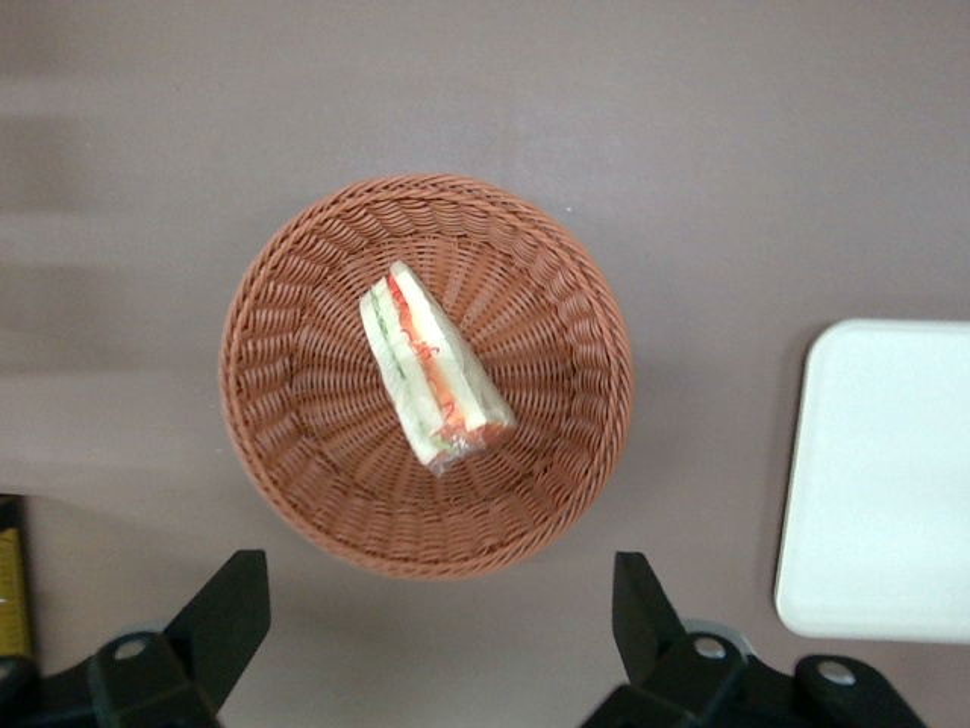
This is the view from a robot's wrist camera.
Operator: Of the sandwich and the basket seen at (x=290, y=440), which is smaller once you account for perspective?
Robot: The sandwich.
Operator: For the basket seen at (x=290, y=440) to end up horizontally centred in the image, which way sideways does it need to move?
Robot: Right.
Operator: What should the robot do to move the sandwich seen at (x=432, y=387) to where the basket seen at (x=290, y=440) is? Give the distances along the camera's left/right, up/down and forward/back.
Robot: Left: 12.1 centimeters, down: 4.4 centimeters, forward: 10.0 centimeters.
